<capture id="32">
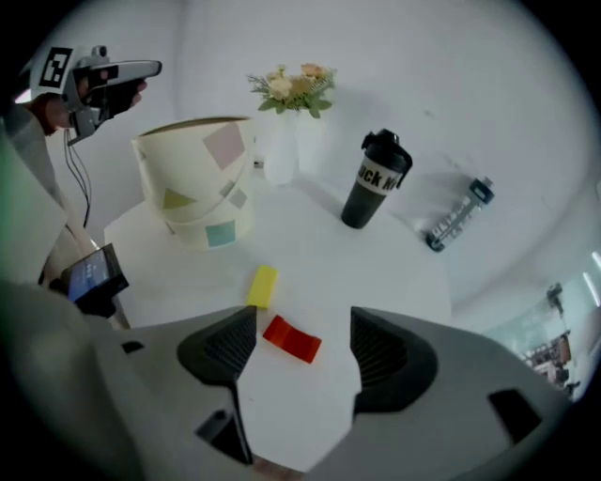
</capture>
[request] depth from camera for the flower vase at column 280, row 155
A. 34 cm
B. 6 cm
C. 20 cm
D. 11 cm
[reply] A. 34 cm
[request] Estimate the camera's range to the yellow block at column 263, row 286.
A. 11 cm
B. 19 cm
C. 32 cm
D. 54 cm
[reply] B. 19 cm
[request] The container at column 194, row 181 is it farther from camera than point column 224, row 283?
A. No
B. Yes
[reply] A. No
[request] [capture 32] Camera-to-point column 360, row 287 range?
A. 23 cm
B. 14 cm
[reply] A. 23 cm
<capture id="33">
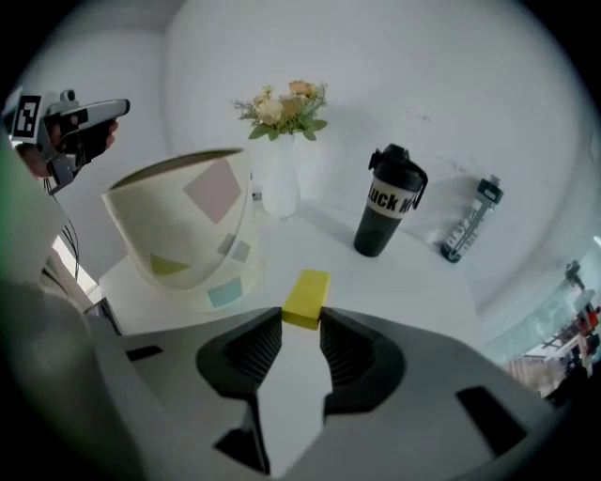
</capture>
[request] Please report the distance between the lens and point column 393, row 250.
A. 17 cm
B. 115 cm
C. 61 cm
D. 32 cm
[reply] D. 32 cm
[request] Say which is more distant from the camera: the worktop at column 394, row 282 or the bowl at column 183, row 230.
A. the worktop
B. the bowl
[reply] A. the worktop
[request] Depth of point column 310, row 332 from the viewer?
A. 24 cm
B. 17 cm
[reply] B. 17 cm
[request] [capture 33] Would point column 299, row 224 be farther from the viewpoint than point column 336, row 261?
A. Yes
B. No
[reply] A. Yes
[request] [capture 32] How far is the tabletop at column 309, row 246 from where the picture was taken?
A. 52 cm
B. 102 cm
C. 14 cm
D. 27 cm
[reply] D. 27 cm
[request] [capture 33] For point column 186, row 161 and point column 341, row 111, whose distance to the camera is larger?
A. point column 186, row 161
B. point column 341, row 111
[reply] B. point column 341, row 111
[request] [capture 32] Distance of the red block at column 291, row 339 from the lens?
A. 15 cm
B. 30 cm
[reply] A. 15 cm
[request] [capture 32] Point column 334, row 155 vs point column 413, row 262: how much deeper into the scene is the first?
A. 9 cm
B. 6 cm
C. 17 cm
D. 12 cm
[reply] D. 12 cm
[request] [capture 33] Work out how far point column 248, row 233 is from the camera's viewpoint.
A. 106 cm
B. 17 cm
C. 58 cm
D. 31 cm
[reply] B. 17 cm
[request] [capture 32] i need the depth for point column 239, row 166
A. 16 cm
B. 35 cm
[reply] A. 16 cm
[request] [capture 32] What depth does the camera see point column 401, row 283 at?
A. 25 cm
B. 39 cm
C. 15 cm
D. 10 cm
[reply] A. 25 cm
